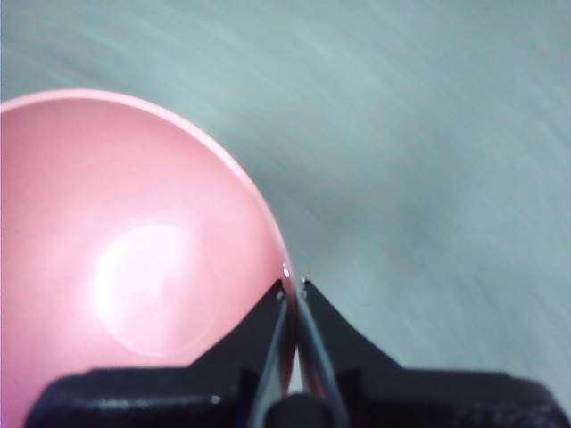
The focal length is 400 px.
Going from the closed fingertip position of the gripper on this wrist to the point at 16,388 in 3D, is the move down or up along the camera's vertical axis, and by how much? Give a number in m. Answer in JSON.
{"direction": "down", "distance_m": 0.044}

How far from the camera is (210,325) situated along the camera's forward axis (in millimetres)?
185

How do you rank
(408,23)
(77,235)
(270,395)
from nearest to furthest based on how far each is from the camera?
(270,395)
(77,235)
(408,23)

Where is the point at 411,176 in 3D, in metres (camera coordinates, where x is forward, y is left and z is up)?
(0.382, -0.113, 0.034)

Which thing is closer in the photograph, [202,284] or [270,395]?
[270,395]

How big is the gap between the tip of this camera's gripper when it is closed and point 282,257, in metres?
0.011

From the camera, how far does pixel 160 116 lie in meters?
0.144

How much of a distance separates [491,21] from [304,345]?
1.536 feet

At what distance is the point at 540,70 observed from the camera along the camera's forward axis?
437 mm

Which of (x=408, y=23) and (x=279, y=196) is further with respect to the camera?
(x=408, y=23)

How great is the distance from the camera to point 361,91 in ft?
1.294

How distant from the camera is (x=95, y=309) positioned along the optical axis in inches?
7.38

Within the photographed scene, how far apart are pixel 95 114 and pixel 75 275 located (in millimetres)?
80

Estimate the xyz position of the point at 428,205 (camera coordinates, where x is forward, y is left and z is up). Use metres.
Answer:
(0.378, -0.127, 0.007)

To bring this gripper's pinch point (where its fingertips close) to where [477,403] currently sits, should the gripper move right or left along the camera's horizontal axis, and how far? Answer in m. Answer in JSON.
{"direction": "right", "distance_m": 0.025}

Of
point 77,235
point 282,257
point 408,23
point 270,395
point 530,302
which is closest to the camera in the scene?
point 270,395

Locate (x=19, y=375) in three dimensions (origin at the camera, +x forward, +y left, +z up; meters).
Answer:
(0.161, 0.110, -0.066)

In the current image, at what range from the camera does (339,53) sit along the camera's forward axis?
40.1cm

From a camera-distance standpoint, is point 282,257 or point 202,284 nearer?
point 282,257

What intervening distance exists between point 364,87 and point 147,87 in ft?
0.666

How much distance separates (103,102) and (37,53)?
0.921ft

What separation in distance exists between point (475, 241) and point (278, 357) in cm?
32.8

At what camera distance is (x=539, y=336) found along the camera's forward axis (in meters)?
0.367

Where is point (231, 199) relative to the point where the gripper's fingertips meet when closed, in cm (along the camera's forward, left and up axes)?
(3.9, 2.6, 3.2)

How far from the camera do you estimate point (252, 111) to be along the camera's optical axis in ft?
1.215

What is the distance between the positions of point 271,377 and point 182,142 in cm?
10.4

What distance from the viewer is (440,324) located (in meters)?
0.354
